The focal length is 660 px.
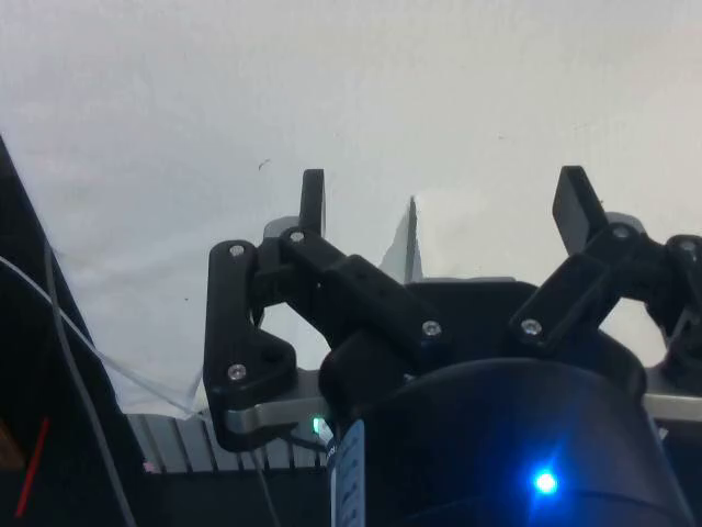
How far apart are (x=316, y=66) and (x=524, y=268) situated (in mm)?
339

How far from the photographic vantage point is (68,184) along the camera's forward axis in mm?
660

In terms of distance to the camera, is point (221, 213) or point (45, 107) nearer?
point (45, 107)

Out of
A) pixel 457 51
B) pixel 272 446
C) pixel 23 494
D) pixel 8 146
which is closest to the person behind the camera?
pixel 457 51

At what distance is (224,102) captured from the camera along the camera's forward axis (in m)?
0.597

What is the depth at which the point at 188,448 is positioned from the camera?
101.4 cm

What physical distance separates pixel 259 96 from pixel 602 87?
1.000 ft

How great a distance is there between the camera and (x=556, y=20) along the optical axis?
552mm

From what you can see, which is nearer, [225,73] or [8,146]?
[225,73]

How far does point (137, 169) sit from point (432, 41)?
0.302 meters

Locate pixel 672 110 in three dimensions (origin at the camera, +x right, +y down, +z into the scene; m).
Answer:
(0.293, -0.151, 0.616)

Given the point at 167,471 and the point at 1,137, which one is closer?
the point at 1,137

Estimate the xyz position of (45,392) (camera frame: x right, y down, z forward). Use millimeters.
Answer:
(-810, 308, 1773)

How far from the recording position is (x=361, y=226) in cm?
70.5

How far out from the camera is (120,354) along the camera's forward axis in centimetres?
84.9

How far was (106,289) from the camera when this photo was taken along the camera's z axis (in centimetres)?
76.6

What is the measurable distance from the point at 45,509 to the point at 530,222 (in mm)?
1402

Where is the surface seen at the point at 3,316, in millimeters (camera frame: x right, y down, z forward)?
(-841, 99, 1620)

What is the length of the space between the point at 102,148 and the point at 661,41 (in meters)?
0.505

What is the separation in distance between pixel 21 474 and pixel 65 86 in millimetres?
1373

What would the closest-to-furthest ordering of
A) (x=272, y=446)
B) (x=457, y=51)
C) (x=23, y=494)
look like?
1. (x=457, y=51)
2. (x=272, y=446)
3. (x=23, y=494)

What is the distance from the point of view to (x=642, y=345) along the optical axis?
0.870 meters

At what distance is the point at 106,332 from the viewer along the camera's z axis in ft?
2.689
